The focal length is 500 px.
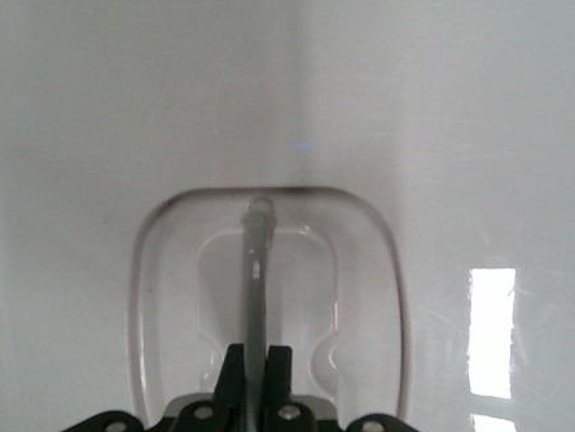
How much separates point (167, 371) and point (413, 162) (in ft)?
0.378

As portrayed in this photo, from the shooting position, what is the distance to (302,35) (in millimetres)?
155

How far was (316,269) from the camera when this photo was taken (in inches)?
6.79

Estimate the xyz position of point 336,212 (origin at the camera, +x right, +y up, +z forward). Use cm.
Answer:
(1.6, 0.1, 16.7)

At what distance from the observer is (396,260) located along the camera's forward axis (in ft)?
0.556

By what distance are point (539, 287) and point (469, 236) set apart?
3.0 centimetres

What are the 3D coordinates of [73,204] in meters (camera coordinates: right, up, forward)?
(-0.073, 0.004, 0.172)

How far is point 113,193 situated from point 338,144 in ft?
0.254

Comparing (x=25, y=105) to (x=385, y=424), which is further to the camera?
(x=25, y=105)

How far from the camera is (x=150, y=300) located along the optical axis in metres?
0.180

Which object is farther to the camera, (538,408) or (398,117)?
(538,408)

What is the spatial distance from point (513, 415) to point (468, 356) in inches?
1.17

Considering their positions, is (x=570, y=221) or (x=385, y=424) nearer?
(x=385, y=424)

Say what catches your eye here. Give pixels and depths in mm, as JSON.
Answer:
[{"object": "thin grey handle", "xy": [255, 276], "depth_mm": 168}]

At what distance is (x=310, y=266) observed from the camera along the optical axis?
17.2 cm

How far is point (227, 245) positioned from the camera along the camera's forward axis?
175 millimetres

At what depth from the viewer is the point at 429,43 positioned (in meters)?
0.155

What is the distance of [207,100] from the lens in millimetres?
161
